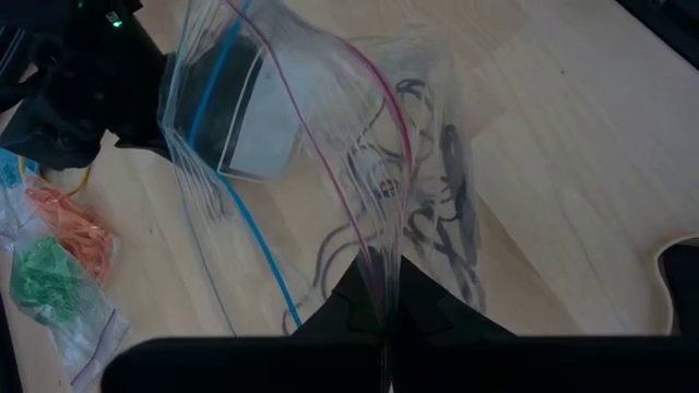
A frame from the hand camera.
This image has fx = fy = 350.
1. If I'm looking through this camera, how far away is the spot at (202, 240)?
32.0 centimeters
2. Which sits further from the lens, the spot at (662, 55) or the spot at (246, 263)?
the spot at (246, 263)
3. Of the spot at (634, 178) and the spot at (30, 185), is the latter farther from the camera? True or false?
true
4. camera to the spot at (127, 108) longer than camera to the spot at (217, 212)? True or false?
false
